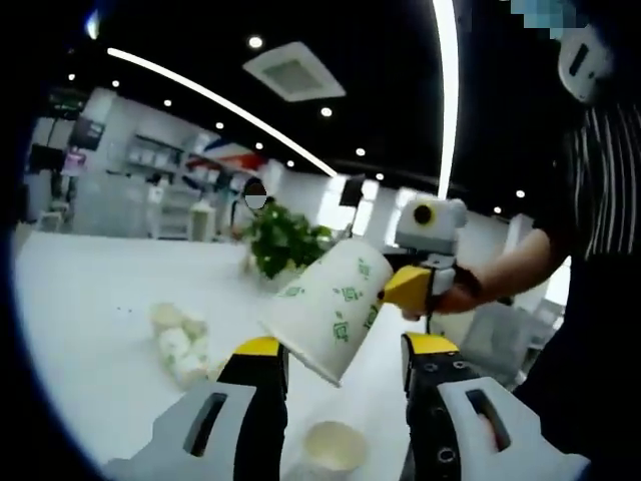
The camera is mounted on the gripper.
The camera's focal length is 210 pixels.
Q1. Is pixel 176,313 or is pixel 335,104 the farther one from the camera?
Options: pixel 335,104 | pixel 176,313
A1. pixel 335,104

Q2. Tell me which of pixel 371,318 and pixel 455,299 is more distant from the lens.
Options: pixel 371,318 | pixel 455,299
A2. pixel 455,299

Q3. So which is further, pixel 268,376 or pixel 443,166?
Options: pixel 443,166 | pixel 268,376
A3. pixel 443,166

Q4. 2 meters: is pixel 482,353 farther than that from the camera?
Options: Yes | No
A4. No

